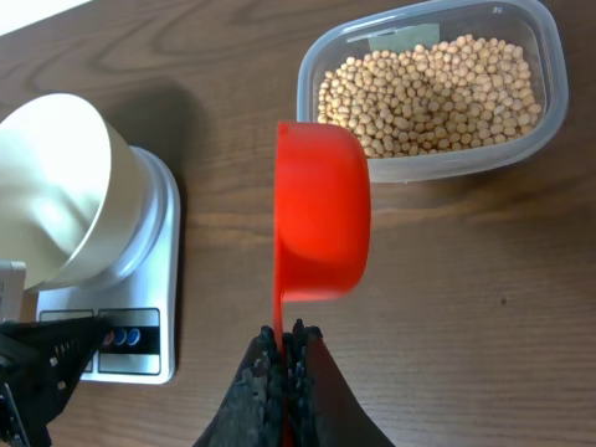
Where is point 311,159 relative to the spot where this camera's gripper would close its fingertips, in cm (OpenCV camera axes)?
(0.9, -5.0, 0.2)

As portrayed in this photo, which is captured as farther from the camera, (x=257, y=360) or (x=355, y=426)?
(x=257, y=360)

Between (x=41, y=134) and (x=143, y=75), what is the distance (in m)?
0.140

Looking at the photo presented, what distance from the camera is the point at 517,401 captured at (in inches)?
10.32

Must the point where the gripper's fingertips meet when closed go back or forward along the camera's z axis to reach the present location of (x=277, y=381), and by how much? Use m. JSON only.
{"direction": "back", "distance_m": 0.019}

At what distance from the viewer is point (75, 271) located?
287mm

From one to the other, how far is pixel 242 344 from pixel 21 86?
468 millimetres

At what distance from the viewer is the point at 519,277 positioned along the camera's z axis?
279mm

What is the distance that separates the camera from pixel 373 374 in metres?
0.292

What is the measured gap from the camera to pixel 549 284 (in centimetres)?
27.3

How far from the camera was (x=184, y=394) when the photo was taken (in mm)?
332

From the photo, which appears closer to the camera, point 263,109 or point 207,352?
point 207,352

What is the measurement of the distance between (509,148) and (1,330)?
0.359m

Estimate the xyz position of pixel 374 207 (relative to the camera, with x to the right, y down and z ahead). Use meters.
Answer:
(0.060, -0.012, 0.322)

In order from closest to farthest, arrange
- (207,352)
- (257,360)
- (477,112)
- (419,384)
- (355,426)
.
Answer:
1. (355,426)
2. (257,360)
3. (477,112)
4. (419,384)
5. (207,352)

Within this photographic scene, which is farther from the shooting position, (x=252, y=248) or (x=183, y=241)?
(x=183, y=241)

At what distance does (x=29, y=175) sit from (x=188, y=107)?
0.166 metres

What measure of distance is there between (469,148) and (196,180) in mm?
240

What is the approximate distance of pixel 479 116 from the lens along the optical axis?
0.261 metres

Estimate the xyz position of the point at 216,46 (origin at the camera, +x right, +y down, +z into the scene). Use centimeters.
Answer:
(-8.6, -18.7, 41.9)

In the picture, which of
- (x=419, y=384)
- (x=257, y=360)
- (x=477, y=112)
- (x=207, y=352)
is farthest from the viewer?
(x=207, y=352)

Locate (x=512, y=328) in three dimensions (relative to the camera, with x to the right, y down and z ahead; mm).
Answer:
(141, 69, 273)

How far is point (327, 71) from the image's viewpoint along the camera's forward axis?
0.988ft

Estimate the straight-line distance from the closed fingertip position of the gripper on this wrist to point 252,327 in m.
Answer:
0.241

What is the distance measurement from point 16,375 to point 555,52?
1.239 feet

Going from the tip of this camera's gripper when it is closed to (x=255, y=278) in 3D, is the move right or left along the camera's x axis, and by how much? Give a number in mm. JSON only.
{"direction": "left", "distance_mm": 31}

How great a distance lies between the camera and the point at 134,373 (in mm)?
335
